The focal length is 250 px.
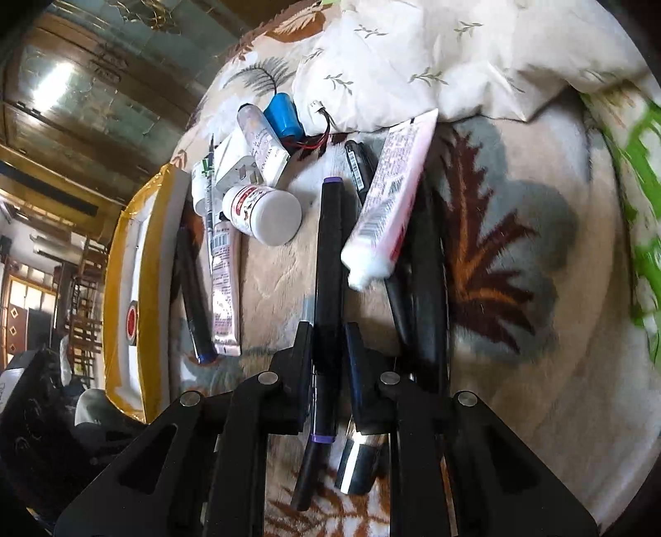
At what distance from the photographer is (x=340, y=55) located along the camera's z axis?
0.125 m

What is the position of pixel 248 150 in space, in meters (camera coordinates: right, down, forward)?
(-0.065, -0.098, 0.185)

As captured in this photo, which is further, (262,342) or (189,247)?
(189,247)

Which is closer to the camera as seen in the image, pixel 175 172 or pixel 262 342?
pixel 262 342

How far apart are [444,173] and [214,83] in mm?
548

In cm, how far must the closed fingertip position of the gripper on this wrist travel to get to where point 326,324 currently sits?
1.7

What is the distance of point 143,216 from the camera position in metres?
0.328

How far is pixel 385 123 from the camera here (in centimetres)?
13.4

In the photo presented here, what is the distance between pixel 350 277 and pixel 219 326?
0.120 m

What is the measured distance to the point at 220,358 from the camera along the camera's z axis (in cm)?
17.3

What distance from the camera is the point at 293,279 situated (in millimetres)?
152

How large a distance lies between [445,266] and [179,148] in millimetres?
448

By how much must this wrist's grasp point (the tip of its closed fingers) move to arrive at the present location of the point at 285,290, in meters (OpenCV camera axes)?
(-0.027, -0.025, 0.024)

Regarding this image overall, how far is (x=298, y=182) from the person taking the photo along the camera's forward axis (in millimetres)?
171

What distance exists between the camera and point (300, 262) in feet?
0.501

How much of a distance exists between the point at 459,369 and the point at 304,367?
66mm

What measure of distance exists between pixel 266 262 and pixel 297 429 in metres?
0.120

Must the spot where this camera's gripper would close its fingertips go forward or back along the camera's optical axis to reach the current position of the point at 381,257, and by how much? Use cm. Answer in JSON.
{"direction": "back", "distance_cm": 3.0}

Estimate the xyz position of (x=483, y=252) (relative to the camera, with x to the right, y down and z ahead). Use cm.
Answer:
(7.0, -0.8, 10.0)

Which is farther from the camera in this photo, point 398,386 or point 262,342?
point 262,342

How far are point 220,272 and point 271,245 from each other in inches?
2.15

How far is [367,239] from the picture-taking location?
102 millimetres

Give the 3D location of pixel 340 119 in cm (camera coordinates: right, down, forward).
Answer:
(0.8, -9.9, 14.6)

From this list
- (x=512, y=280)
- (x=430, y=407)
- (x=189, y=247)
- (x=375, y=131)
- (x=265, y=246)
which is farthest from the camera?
(x=189, y=247)

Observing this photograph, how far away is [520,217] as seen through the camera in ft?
0.299

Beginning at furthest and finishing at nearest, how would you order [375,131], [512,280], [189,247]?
1. [189,247]
2. [375,131]
3. [512,280]

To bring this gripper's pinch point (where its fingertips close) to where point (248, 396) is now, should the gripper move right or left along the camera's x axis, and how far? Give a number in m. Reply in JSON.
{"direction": "left", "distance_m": 0.025}
